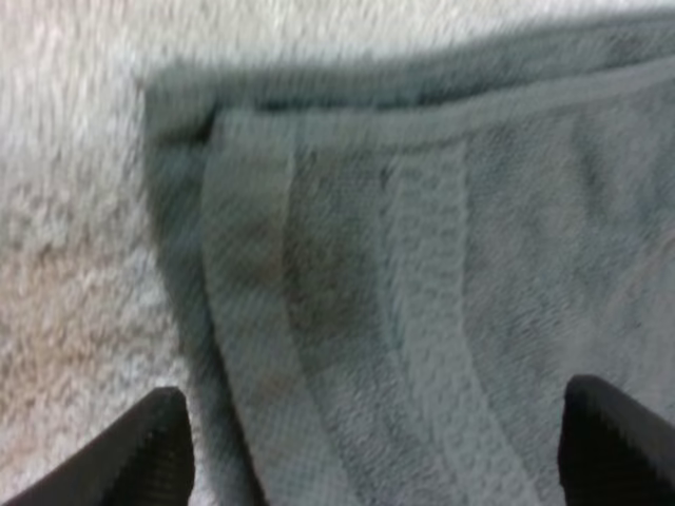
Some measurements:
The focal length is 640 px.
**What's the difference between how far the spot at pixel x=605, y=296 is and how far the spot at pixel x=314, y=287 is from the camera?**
0.069 metres

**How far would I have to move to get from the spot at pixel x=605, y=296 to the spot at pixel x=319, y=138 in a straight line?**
0.133 metres

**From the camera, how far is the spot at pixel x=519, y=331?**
0.212 metres

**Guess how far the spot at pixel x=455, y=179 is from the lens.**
0.186 metres

